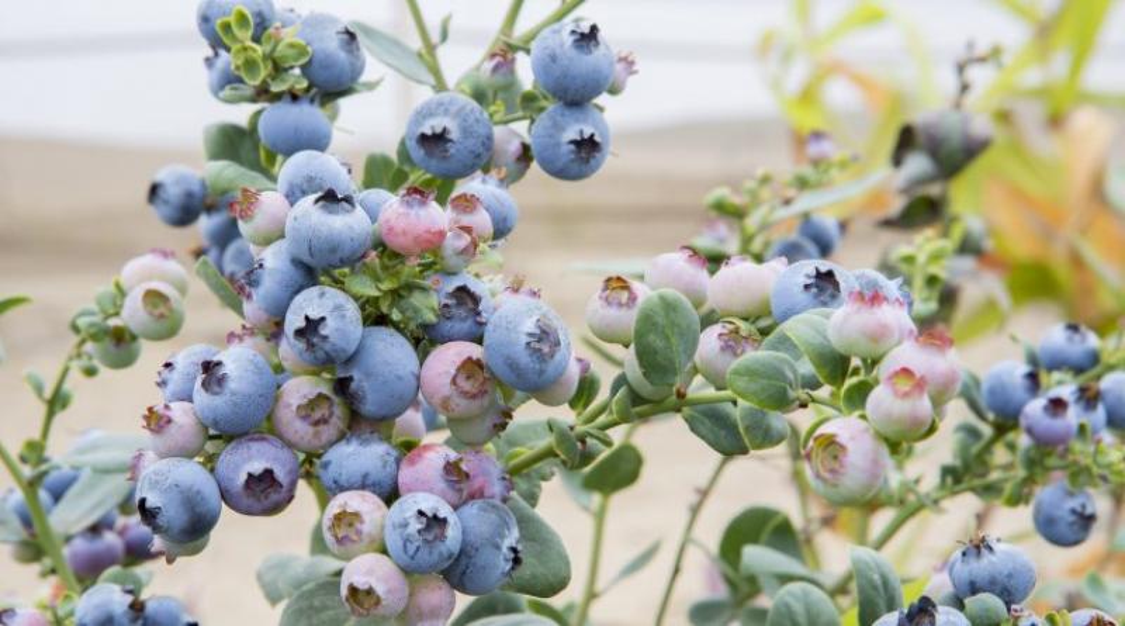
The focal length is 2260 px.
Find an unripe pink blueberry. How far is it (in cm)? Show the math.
Position in the image: (845, 462)
Endpoints: (837, 418), (854, 505)
Size in pixels = sqrt((854 - 837)^2 + (505 - 418)^2) = 89 px
Actual size ≈ 1.4 cm
Distance = focal length * actual size / size in pixels = 2260 * 1.4 / 89 = 35.6 cm
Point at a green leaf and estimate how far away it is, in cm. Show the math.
Position in the image: (537, 554)
Endpoints: (518, 495), (549, 597)
Size in pixels = sqrt((549 - 518)^2 + (597 - 495)^2) = 107 px
Actual size ≈ 1.9 cm
Distance = focal length * actual size / size in pixels = 2260 * 1.9 / 107 = 40.1 cm
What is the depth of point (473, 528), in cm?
36.6
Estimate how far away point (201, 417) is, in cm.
36.5
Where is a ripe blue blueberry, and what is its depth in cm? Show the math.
Position in the image: (526, 345)
Endpoints: (509, 300), (543, 387)
Size in pixels = sqrt((543 - 509)^2 + (387 - 300)^2) = 93 px
Actual size ≈ 1.5 cm
Distance = focal length * actual size / size in pixels = 2260 * 1.5 / 93 = 36.5 cm
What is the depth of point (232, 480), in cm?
36.4
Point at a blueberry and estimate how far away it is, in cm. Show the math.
Position in the image: (484, 547)
Endpoints: (473, 594), (495, 501)
Size in pixels = sqrt((495 - 473)^2 + (594 - 501)^2) = 96 px
Actual size ≈ 1.5 cm
Distance = focal length * actual size / size in pixels = 2260 * 1.5 / 96 = 35.3 cm
